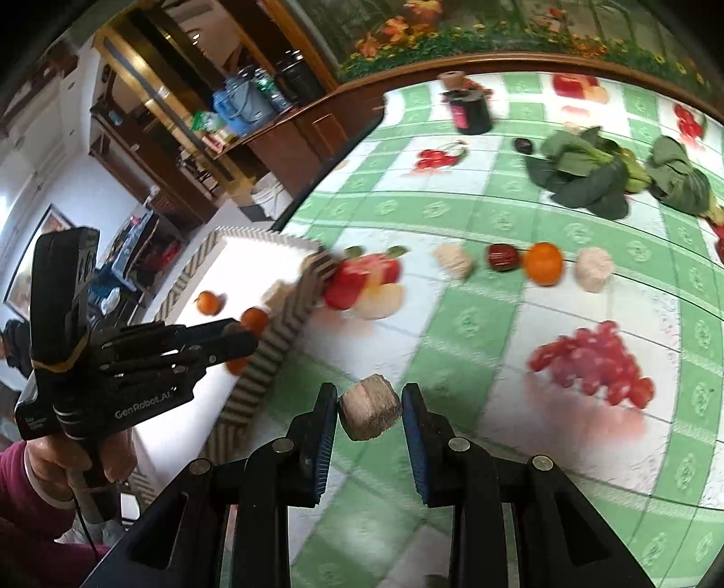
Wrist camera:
distance camera the spot at (532, 185)
Report lengths in meters. Leave out the unit. 0.212
distance camera the spot at (361, 331)
Report lengths in meters. Leave out the unit. 0.219
distance camera the spot at (544, 445)
Report lengths in meters. Leave out the unit. 0.124
distance camera the spot at (305, 198)
Report lengths in meters. Leave out the unit. 0.363
distance camera the spot at (518, 223)
Report lengths in meters. Leave out the unit. 0.200
distance camera the spot at (444, 146)
Report lengths in meters. Leave out the unit. 0.305
Depth to the spot at (243, 132), please. Report lengths in meters. Leave out the unit. 1.204
